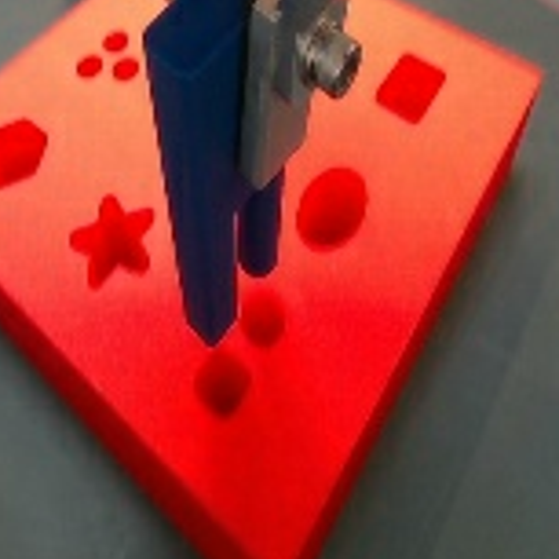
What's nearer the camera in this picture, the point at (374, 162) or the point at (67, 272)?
point at (67, 272)
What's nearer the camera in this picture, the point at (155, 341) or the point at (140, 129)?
point at (155, 341)
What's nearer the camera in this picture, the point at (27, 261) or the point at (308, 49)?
point at (308, 49)
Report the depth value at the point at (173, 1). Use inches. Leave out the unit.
4.7
